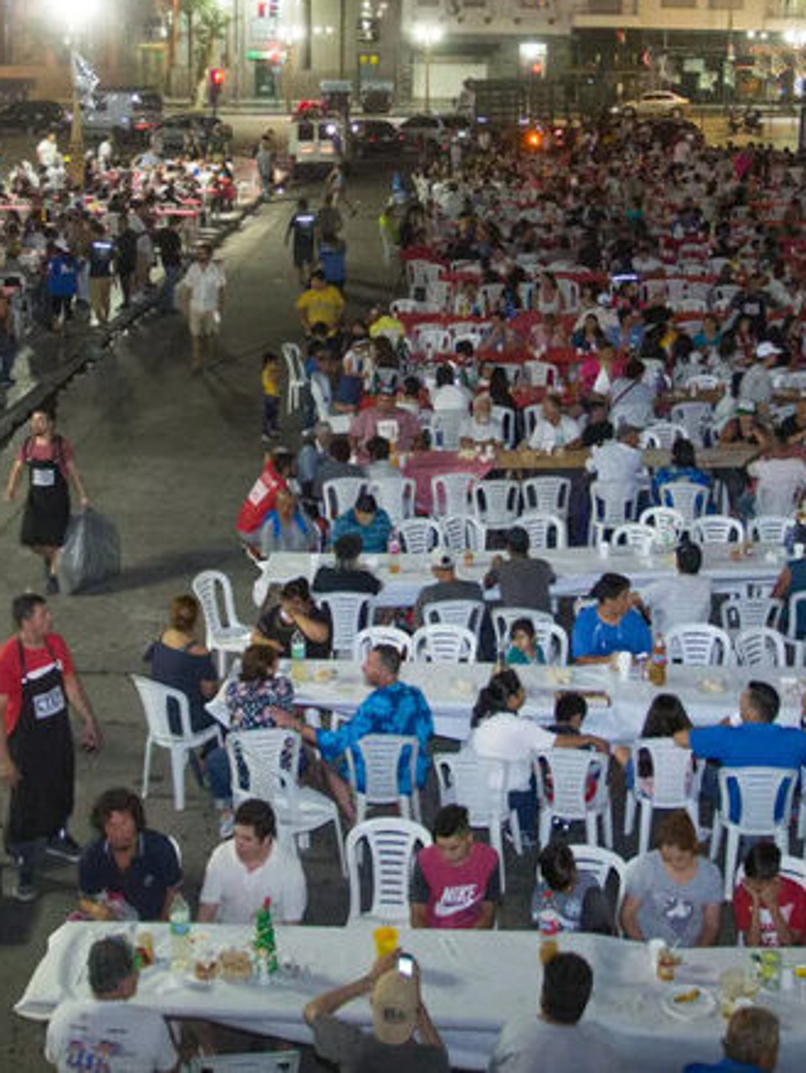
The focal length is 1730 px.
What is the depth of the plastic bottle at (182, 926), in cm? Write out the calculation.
Edge pixels: (180, 892), (181, 968)
Real span ≈ 30.8 cm
Span in the image = sqrt((181 - 180)^2 + (968 - 892)^2) = 76 px
Distance = focal length * real span / span in the image = 1730 * 30.8 / 76 = 701.1 cm
